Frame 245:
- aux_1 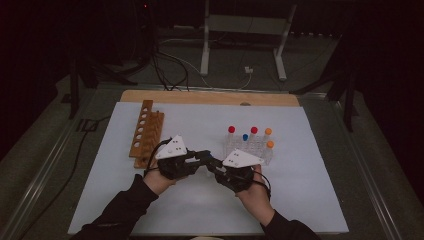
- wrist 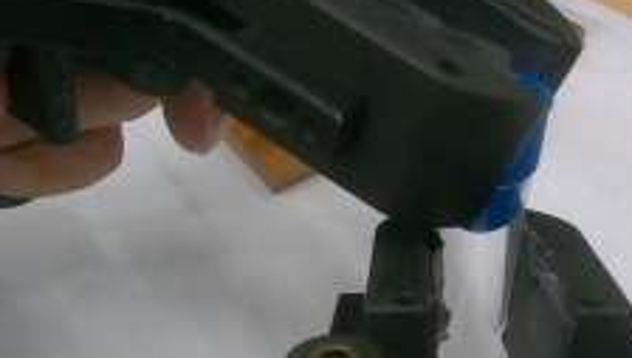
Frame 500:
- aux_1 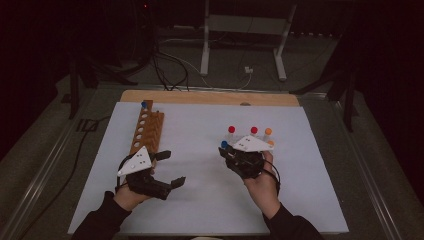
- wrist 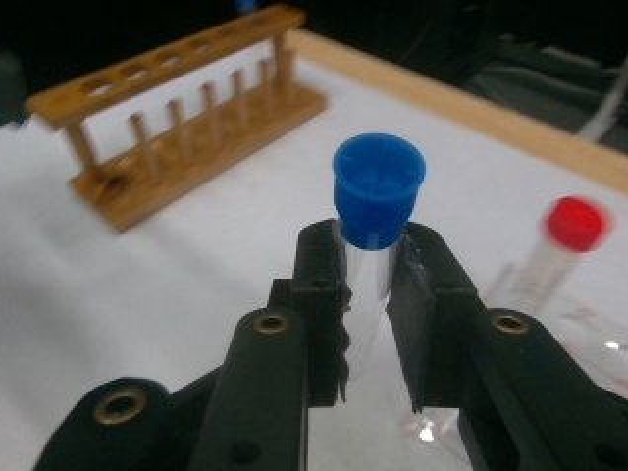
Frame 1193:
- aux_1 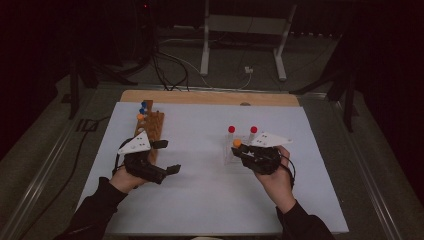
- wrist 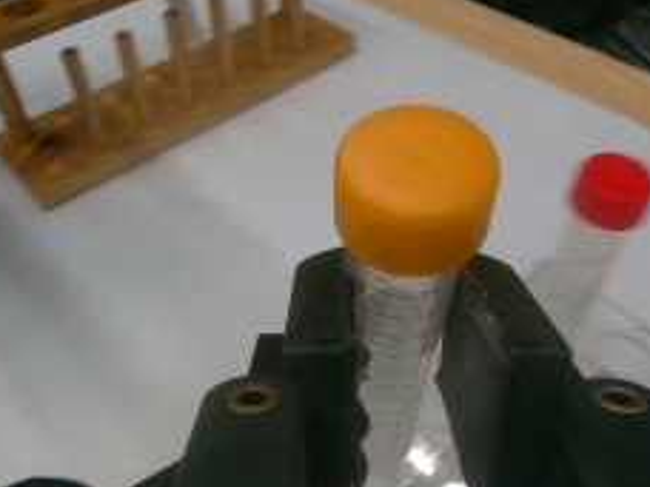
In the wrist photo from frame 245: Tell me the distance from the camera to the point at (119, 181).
34.2 centimeters

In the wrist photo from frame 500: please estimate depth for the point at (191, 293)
28.3 centimeters

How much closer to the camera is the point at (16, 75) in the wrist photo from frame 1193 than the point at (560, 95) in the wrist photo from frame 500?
125.6 centimeters

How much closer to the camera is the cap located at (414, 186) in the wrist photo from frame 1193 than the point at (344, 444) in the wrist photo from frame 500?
15.8 centimeters

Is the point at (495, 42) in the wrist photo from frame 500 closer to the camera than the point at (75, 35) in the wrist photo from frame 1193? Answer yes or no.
no

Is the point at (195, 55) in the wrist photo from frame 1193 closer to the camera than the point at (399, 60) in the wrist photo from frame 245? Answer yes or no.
no

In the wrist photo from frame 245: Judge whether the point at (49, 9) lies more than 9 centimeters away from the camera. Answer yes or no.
yes

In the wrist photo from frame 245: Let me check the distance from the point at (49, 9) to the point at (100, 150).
7.2 centimeters

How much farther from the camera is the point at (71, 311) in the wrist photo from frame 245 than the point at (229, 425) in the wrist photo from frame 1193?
21.2 centimeters

